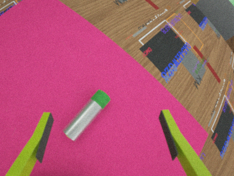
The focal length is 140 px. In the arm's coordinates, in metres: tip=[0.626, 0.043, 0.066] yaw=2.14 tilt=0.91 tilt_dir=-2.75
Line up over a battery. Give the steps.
Battery: at (86, 115)
Where the gripper would land if it went straight down: (93, 120)
Gap right in the picture ≈ -0.011 m
Gap up in the picture ≈ 0.006 m
Picture right, in the arm's axes = (cos(yaw), sin(yaw)) = (cos(2.14), sin(2.14)) = (-0.539, 0.842)
Picture up, in the arm's axes = (-sin(yaw), cos(yaw)) = (-0.842, -0.539)
Move = gap right · picture right + gap up · picture up = -0.011 · (-0.539, 0.842) + 0.006 · (-0.842, -0.539) = (0.001, -0.012) m
Target = tip + move = (0.626, 0.043) + (0.001, -0.012) = (0.627, 0.031) m
Length of the move = √(0.001² + (-0.012)²) = 0.012 m
Already lined up (within 0.02 m)? 0.012 < 0.02, so yes
